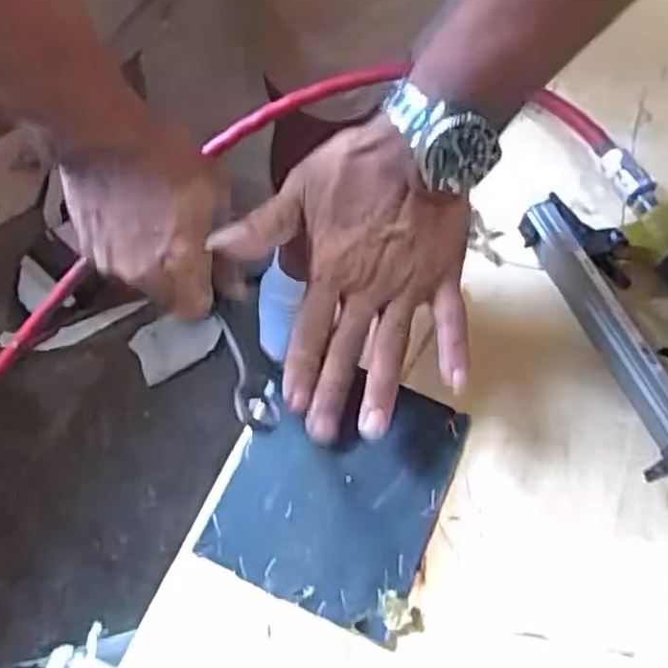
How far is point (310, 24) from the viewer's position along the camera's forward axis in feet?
1.913

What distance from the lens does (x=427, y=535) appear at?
1.283 ft

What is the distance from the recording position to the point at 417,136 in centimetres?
36.6

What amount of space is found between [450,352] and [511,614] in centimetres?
14.2

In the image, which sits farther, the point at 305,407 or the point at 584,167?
the point at 584,167

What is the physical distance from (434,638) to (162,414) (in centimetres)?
63.1

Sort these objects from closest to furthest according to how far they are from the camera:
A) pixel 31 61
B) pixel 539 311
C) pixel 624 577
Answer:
pixel 31 61
pixel 624 577
pixel 539 311

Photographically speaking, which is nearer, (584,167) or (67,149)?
(67,149)

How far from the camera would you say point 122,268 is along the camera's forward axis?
39.5 centimetres

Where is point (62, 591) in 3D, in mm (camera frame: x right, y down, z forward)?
(-326, 310, 840)

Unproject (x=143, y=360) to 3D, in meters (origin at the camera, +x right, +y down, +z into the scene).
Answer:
(-0.261, 0.037, 0.959)

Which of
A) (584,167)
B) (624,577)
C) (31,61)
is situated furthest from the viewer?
(584,167)

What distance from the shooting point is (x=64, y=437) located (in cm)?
91.3

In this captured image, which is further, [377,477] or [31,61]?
[377,477]

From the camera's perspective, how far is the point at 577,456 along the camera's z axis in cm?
42.0

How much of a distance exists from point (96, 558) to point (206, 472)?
0.549ft

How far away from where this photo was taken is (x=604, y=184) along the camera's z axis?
1.691ft

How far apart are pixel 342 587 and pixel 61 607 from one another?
0.596m

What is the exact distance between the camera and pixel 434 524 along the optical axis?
1.292 feet

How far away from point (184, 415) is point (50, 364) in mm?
198

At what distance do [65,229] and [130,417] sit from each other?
0.290m

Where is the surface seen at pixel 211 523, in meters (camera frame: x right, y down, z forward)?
(-0.067, 0.103, 0.382)

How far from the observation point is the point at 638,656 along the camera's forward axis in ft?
1.216
